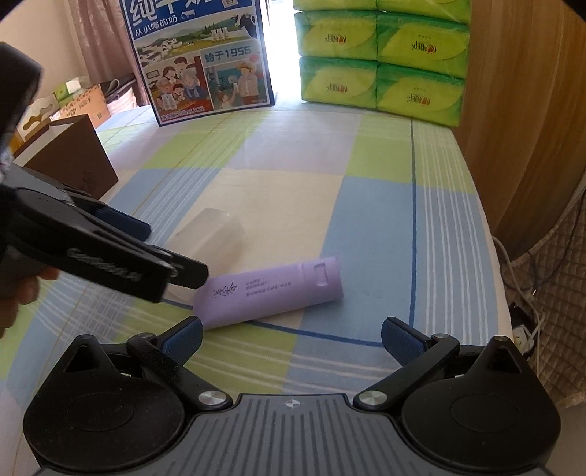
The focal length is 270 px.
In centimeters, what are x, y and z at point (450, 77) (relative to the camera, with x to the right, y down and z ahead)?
(22.5, -25.0, 28.7)

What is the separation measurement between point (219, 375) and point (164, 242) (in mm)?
149

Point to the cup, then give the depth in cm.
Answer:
(208, 238), 21.1 cm

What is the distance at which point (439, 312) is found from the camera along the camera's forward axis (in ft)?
0.60

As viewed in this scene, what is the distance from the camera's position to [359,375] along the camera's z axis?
0.16 m

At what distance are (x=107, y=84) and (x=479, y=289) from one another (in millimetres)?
1778

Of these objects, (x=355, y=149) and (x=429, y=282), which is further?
(x=355, y=149)

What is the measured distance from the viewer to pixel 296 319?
0.633 feet

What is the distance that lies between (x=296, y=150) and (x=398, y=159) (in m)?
0.13

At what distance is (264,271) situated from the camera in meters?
0.19

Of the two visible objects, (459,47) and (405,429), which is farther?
(459,47)

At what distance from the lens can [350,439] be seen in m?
0.04

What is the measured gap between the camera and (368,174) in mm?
288

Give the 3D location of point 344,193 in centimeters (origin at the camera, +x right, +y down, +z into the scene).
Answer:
(5.1, -5.8, 27.1)

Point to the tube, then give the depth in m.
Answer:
[271, 290], 0.185 m

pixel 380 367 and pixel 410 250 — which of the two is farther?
pixel 410 250

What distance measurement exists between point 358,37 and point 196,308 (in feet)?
1.36

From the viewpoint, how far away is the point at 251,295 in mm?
186

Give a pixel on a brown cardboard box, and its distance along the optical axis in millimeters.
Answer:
(69,157), 253 millimeters

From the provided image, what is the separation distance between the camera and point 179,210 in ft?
0.93
